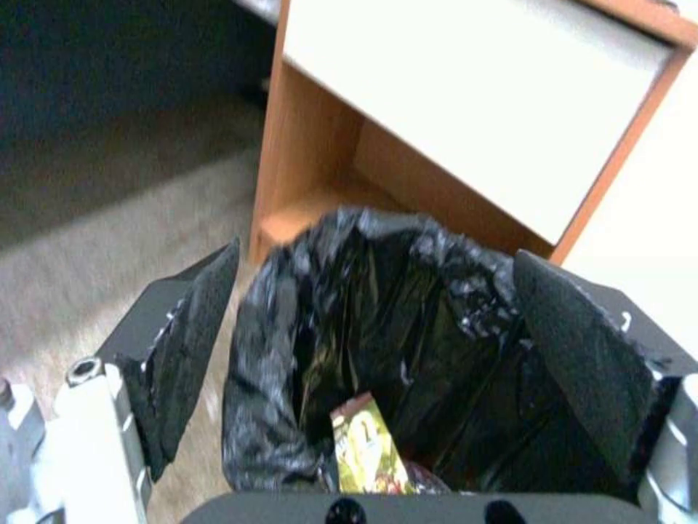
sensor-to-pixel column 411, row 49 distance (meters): 0.369
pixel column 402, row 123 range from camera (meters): 0.403
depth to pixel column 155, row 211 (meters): 0.606
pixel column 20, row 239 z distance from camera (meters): 0.492
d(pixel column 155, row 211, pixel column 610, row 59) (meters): 0.631
